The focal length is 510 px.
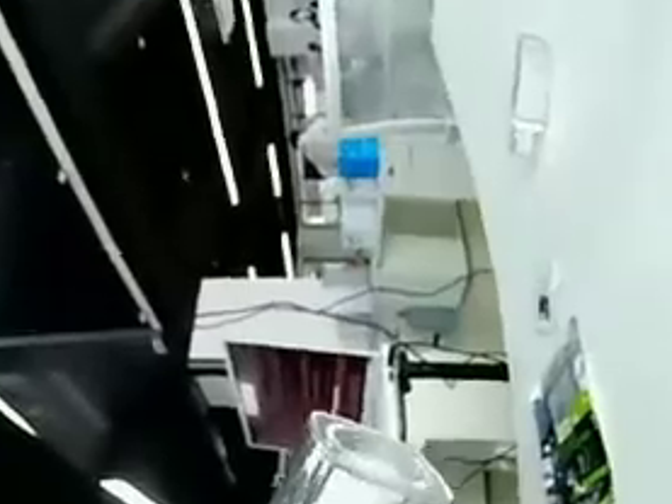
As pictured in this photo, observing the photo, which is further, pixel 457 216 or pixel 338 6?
pixel 457 216

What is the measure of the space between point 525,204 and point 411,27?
2.594ft

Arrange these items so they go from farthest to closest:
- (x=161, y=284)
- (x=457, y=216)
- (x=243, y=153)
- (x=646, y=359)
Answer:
(x=243, y=153) → (x=161, y=284) → (x=457, y=216) → (x=646, y=359)

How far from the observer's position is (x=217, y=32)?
17.359ft

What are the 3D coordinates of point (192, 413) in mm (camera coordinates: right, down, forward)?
(-223, 249, 751)

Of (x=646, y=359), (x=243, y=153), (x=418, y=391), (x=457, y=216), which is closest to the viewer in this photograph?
(x=646, y=359)

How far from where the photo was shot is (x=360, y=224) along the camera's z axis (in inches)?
140.76

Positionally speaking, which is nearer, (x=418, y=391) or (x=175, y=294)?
(x=418, y=391)

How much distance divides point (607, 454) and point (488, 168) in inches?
17.52

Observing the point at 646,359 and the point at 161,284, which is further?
the point at 161,284

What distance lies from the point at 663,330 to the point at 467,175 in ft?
9.568

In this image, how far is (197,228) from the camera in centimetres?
503.9

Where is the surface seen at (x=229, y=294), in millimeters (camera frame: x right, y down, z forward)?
(-1041, 407, 4962)

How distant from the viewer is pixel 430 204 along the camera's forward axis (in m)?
3.960

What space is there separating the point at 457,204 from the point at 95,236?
2.688m

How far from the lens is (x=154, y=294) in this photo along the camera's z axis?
4225 mm

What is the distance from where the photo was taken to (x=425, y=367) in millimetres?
883

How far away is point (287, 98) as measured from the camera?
19.921ft

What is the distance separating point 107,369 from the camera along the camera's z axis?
63.9 centimetres

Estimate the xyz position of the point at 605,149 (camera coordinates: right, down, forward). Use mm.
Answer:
(193, -86, 333)

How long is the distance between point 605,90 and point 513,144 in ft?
0.545

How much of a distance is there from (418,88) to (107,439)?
1.058 m

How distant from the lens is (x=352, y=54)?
44.91 inches
